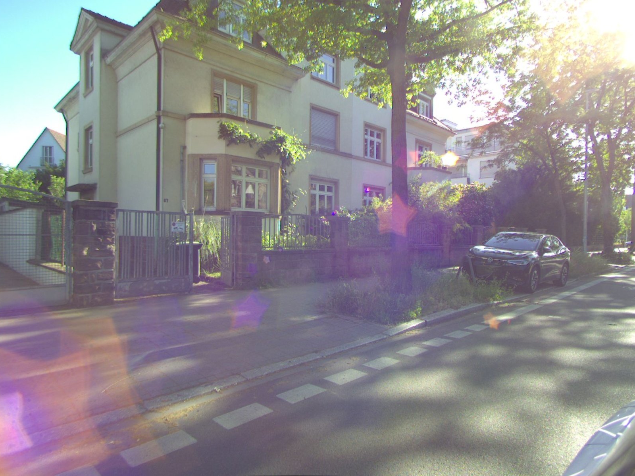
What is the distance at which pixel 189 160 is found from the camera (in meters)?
13.2

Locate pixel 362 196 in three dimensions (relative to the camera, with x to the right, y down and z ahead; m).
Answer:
(2.32, -2.08, 20.65)

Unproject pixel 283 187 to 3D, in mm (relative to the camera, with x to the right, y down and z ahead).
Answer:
(-1479, -2064, 16576)

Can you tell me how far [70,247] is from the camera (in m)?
6.66

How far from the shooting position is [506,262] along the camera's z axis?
36.1 feet

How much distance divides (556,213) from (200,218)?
24803mm

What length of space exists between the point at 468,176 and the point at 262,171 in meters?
30.5

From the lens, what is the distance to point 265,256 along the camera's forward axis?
9.63 m

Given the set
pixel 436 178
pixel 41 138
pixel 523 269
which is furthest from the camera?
pixel 41 138

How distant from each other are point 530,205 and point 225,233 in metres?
23.4

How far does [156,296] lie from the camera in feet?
25.2

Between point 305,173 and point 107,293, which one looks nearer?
point 107,293

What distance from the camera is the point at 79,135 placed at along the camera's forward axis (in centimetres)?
1718

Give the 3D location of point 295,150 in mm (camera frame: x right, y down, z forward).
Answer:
(-905, -3420, 16026)

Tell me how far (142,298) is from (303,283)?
400 cm

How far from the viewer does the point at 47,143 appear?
50910mm

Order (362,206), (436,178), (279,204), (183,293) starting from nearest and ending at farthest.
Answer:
1. (183,293)
2. (279,204)
3. (362,206)
4. (436,178)

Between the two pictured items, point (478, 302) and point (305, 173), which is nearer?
point (478, 302)

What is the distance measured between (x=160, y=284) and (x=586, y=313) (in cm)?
844

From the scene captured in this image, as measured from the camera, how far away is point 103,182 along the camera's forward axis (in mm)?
15381

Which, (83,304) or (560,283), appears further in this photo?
(560,283)

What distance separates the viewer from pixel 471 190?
973 inches

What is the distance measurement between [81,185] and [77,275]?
1033 cm
